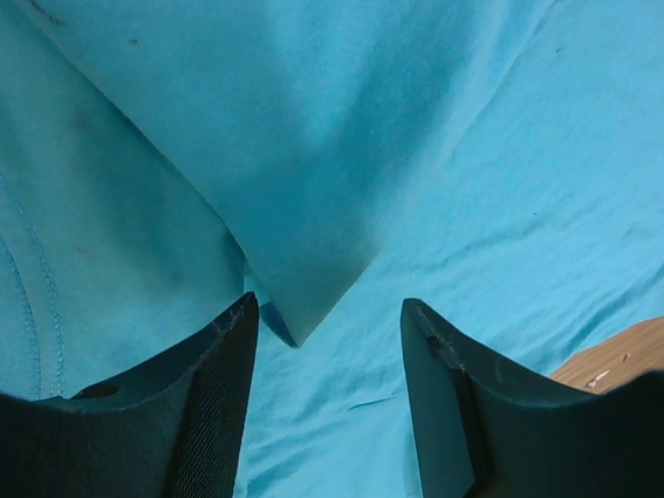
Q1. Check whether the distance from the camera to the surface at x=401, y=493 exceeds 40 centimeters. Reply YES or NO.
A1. NO

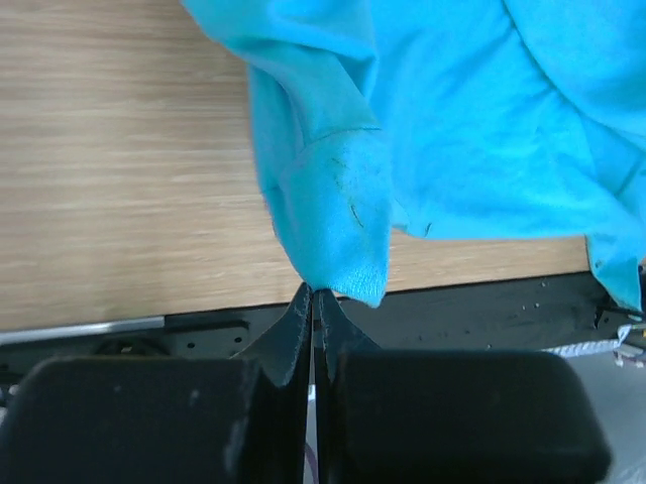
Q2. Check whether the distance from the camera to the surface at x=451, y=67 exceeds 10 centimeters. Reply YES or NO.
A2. YES

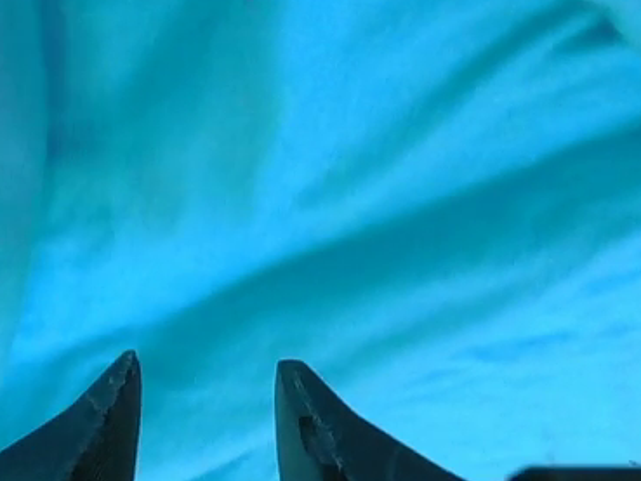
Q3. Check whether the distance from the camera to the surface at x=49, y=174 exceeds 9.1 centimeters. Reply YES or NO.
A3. YES

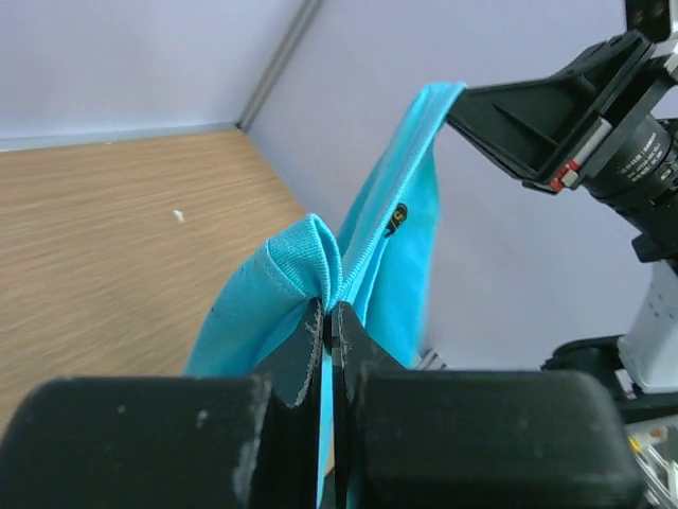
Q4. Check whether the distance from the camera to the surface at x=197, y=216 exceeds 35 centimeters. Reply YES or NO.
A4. YES

